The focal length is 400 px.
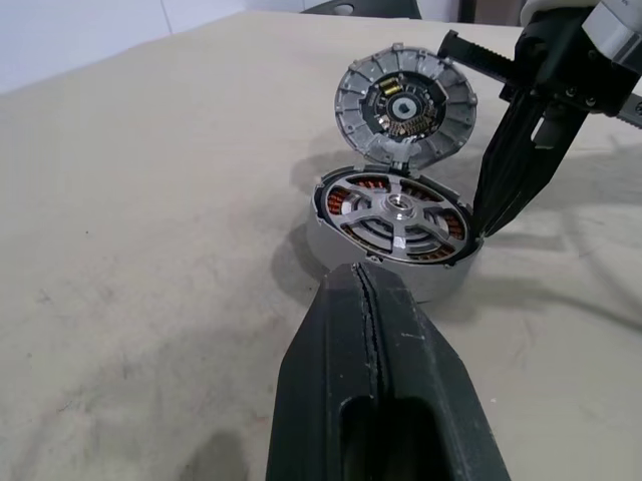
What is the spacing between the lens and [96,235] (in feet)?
0.85

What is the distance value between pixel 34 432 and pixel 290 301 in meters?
0.12

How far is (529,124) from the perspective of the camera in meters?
0.19

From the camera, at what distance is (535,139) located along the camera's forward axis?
7.73 inches

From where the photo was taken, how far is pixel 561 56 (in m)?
0.17

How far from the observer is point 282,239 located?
24.3 centimetres

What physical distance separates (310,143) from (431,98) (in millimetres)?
132

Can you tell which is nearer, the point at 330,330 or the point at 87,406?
the point at 330,330

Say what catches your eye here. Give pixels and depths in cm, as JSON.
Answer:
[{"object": "motor housing", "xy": [392, 221], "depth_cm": 20.4}]

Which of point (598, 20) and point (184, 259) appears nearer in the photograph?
point (598, 20)

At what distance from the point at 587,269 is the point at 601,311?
30 millimetres

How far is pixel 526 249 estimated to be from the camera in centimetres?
22.8

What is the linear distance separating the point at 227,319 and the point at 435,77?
0.17 metres

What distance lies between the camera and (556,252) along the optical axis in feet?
0.74

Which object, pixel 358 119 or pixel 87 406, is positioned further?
pixel 358 119

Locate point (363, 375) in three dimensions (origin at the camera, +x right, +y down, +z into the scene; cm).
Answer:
(0.6, 2.0, 6.0)

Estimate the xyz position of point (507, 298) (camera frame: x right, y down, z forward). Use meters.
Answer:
(0.094, 0.029, 0.201)

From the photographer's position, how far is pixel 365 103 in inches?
9.16
